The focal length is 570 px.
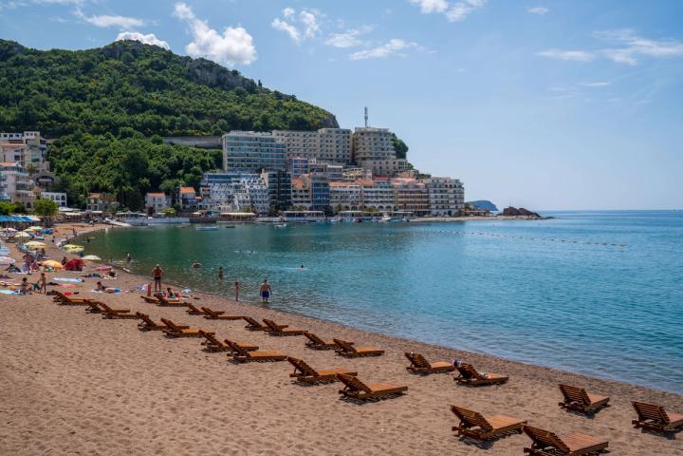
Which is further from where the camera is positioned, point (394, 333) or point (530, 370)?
point (394, 333)

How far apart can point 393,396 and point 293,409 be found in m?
2.51

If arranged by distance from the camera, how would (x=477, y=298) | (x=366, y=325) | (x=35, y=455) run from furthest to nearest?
(x=477, y=298) → (x=366, y=325) → (x=35, y=455)

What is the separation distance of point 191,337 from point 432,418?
935cm

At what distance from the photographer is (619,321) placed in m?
25.9

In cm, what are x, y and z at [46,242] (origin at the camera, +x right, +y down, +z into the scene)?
(-3178, 158, 6125)

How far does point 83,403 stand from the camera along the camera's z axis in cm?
1120

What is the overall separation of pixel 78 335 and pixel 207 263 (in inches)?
1226

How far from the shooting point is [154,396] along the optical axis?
1197cm

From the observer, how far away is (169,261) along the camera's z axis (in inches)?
1928

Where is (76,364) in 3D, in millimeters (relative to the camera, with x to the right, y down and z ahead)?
(-6565, 3371, 14102)

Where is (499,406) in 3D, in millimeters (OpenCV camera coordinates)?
(3560, 4009, 12836)

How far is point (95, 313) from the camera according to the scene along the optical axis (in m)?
21.9

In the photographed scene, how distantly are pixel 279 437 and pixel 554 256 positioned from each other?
56.2 m

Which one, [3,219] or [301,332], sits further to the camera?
[3,219]

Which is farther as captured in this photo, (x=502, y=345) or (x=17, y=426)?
(x=502, y=345)

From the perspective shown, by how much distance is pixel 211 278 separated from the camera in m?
38.6

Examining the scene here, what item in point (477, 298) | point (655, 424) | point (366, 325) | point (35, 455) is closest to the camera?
point (35, 455)

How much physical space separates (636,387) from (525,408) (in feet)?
15.1

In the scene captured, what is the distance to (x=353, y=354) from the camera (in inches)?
664

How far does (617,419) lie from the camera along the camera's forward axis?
12.2 meters

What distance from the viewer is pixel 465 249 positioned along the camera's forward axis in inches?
2717

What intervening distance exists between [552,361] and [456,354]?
3.15 m
